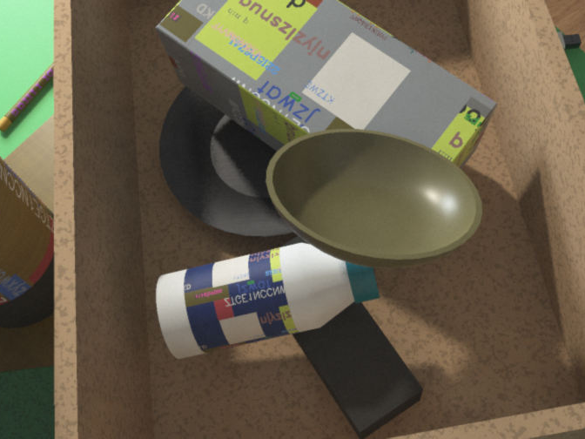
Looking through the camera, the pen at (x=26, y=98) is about 52.4 cm away.
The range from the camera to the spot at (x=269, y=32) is 41.0 cm.
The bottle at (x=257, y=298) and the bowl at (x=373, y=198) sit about 7.8 cm from each other.
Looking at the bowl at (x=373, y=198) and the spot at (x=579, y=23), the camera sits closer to the bowl at (x=373, y=198).
